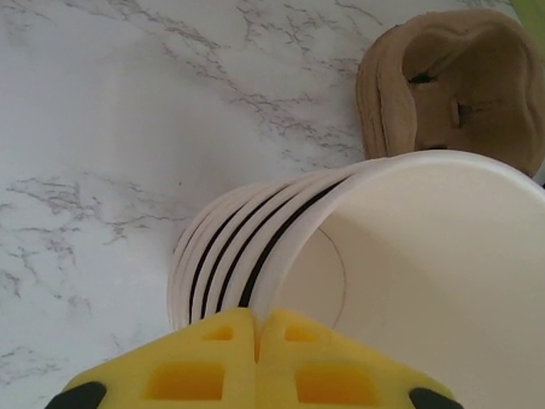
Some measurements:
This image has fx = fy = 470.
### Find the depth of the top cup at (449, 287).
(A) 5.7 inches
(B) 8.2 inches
(A)

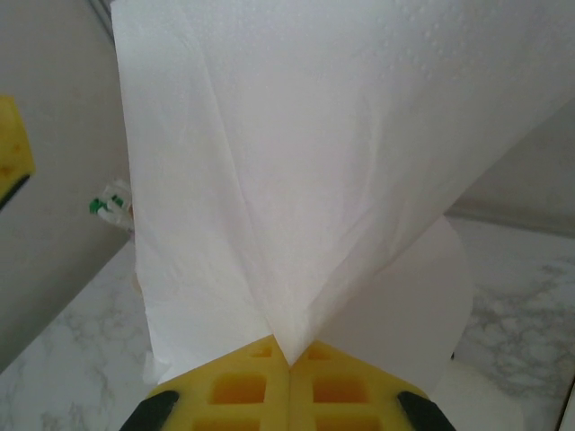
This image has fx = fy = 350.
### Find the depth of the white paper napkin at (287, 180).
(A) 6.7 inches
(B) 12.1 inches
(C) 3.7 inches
(C)

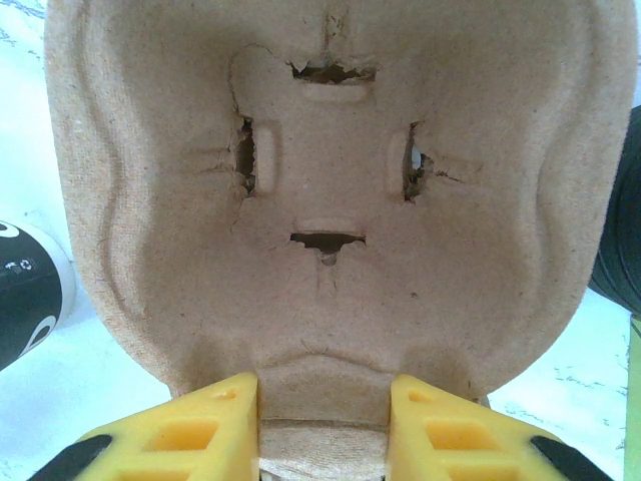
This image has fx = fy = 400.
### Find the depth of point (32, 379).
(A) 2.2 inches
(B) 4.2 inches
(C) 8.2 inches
(C)

